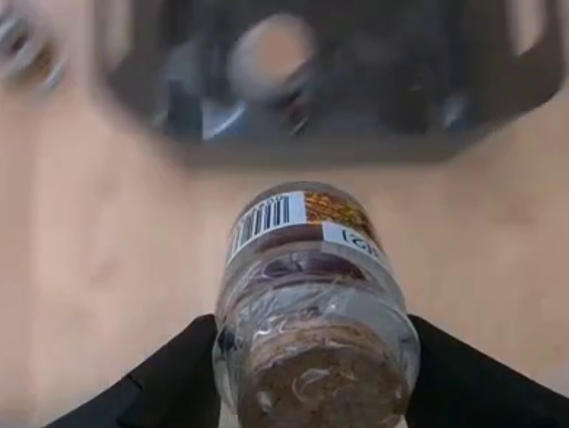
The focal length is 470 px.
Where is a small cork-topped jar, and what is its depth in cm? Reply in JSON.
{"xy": [317, 344], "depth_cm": 7.6}
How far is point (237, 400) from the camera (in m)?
0.080
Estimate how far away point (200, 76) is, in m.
0.278
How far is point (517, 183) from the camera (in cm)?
26.8
